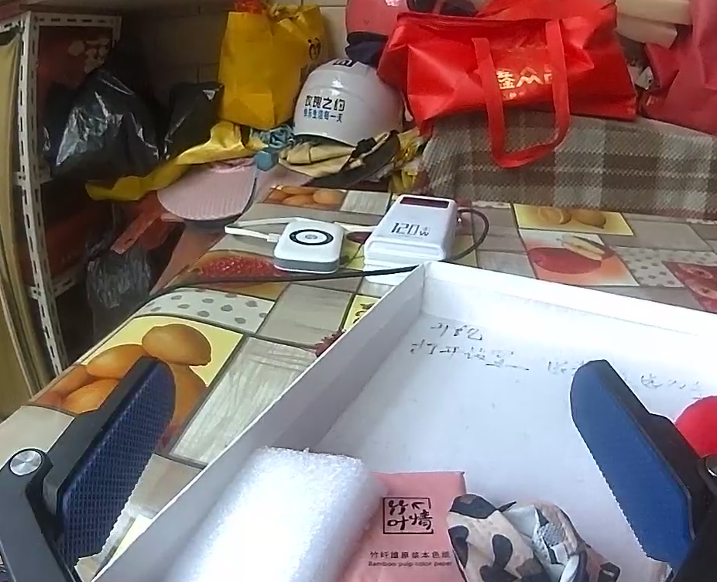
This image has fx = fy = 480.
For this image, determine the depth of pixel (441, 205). 0.477 meters
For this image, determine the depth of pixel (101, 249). 0.874 meters
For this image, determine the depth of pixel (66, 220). 0.891 meters
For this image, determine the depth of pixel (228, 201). 0.782 meters
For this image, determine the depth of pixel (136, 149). 0.793 meters
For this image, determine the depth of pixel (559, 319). 0.302 meters
